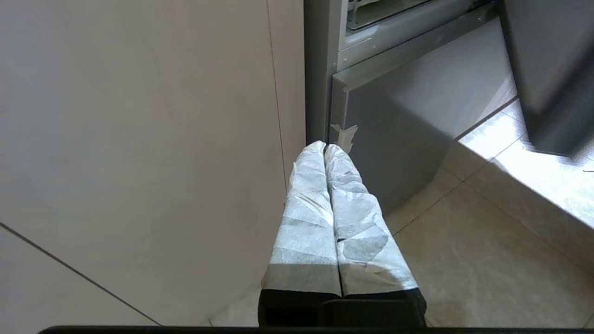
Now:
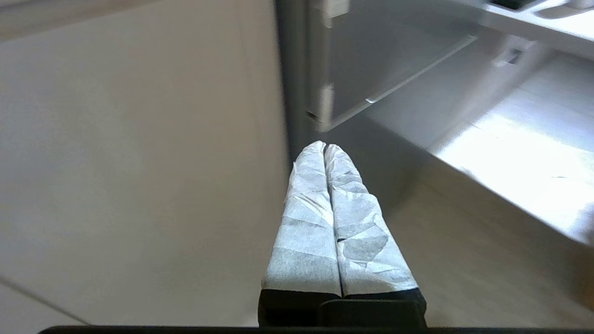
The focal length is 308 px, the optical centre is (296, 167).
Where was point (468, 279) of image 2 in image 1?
[488, 272]
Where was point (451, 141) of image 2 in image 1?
[481, 129]
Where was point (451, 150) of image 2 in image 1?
[480, 138]
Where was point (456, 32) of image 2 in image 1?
out of view
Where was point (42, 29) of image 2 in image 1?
out of view
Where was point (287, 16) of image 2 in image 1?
out of view
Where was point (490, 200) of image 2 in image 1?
[518, 192]
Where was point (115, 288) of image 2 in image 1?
[121, 244]
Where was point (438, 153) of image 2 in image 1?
[465, 141]
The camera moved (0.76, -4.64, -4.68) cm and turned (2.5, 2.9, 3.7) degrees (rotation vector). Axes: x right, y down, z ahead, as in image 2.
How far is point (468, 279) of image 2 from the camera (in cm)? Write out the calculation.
Match in image 1: (488, 272)
Lens distortion: small
Without the rotation = (488, 272) rotated by (-2.5, -2.9, -3.7) degrees = (476, 272)
Disparity in x = 476 − 468 = 8 px, too small to triangulate
Depth ≈ 122.8 cm
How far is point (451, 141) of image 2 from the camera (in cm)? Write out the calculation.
Match in image 1: (481, 129)
Lens distortion: small
Without the rotation = (481, 129) rotated by (-2.5, -2.9, -3.7) degrees = (457, 132)
Disparity in y = 132 − 141 = -9 px, too small to triangulate
Depth ≈ 167.8 cm
